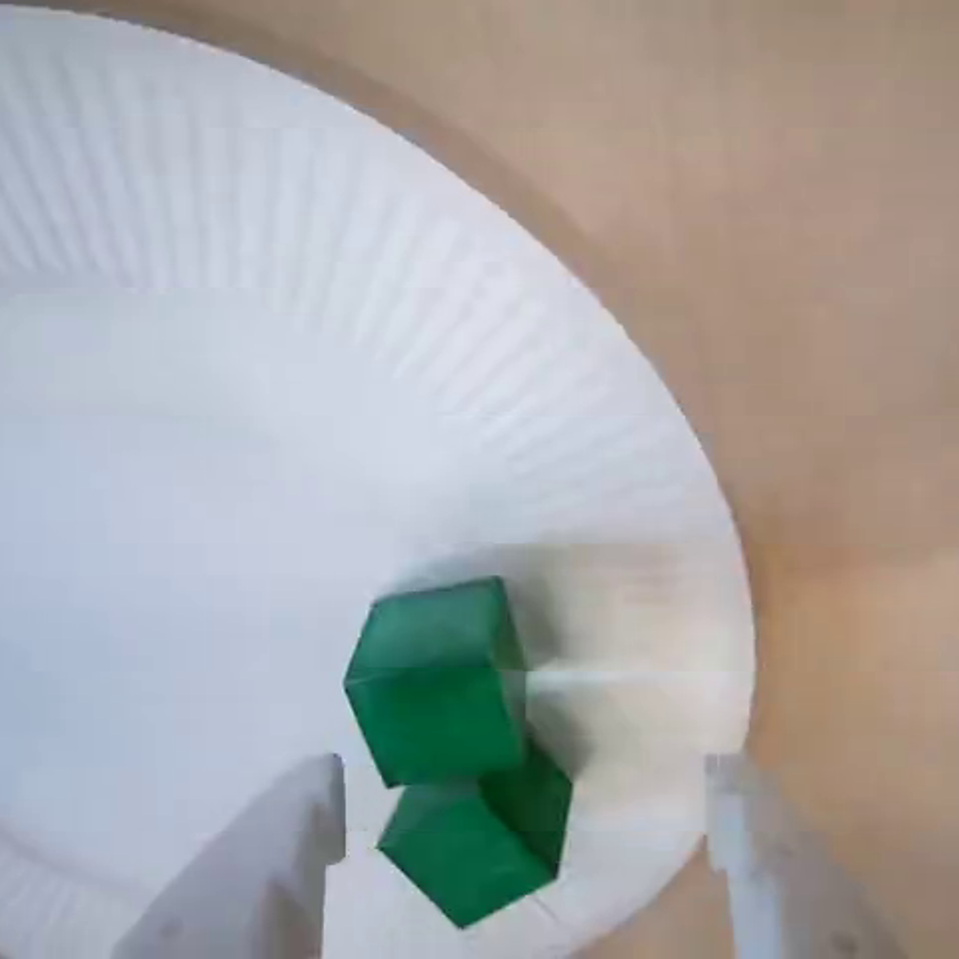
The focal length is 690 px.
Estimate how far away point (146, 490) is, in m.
0.11
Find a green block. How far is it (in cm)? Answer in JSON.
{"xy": [436, 674], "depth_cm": 9.5}
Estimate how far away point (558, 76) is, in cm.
8.8
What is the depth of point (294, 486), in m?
0.11
